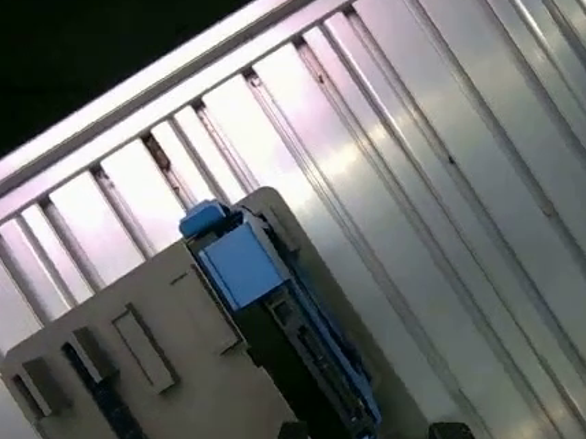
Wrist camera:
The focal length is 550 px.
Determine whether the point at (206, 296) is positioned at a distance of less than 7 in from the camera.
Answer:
nope
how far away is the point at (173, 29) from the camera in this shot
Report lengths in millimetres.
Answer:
about 1239 mm
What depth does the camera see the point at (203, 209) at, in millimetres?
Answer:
about 197 mm
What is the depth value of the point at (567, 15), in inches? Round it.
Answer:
about 14 in
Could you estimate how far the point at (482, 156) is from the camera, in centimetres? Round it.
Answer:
about 36 cm
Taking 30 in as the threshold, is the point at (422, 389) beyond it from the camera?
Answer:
nope
